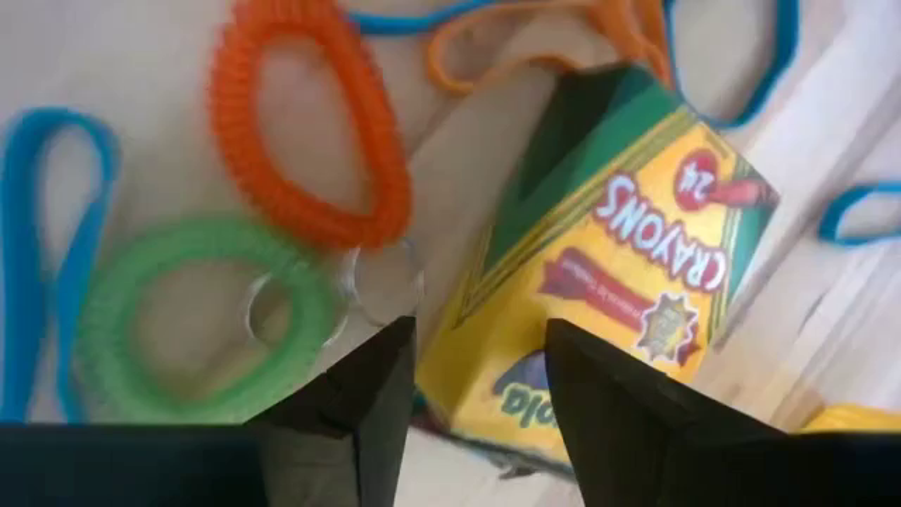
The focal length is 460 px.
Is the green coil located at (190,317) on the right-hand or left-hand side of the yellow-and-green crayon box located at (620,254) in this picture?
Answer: Left.
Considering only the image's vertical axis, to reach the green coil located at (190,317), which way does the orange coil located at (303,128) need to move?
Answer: Down.
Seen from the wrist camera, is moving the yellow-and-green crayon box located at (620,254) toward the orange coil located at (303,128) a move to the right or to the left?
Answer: Left.
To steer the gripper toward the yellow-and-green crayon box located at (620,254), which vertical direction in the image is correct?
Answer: Up.
